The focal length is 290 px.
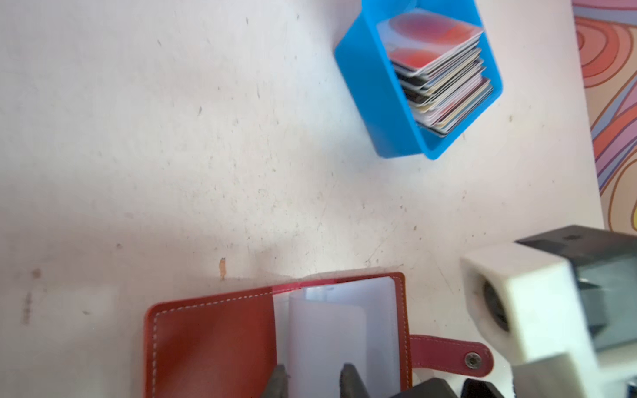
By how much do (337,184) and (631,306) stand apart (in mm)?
133

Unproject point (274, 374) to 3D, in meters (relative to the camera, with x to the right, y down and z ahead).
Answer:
(-0.013, 0.050, 0.085)

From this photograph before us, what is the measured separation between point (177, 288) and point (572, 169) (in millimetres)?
553

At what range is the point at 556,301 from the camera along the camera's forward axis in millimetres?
84

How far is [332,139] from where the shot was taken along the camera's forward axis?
18.8 centimetres

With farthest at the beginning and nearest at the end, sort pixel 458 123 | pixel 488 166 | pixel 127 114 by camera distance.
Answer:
pixel 488 166
pixel 458 123
pixel 127 114

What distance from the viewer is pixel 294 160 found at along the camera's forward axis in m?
0.169

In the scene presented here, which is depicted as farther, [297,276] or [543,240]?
[297,276]

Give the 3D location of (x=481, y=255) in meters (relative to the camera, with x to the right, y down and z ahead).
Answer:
(0.061, 0.020, 0.110)

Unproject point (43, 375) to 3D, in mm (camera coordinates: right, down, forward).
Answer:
(-97, 58, 98)

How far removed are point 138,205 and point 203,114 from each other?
5.0cm

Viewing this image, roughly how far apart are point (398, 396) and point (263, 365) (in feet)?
0.221

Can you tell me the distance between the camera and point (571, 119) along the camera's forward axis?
1.546 ft

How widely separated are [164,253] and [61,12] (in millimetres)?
97

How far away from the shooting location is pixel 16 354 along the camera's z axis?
0.095 meters

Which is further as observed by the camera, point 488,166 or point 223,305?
point 488,166

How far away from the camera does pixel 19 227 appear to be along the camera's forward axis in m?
0.101

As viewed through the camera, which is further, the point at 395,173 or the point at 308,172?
the point at 395,173

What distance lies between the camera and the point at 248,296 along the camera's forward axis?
5.33 inches

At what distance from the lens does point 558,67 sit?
46.2cm

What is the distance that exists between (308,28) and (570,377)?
0.654ft

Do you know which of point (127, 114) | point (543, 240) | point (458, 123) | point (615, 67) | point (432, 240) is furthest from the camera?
point (615, 67)

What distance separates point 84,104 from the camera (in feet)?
0.383
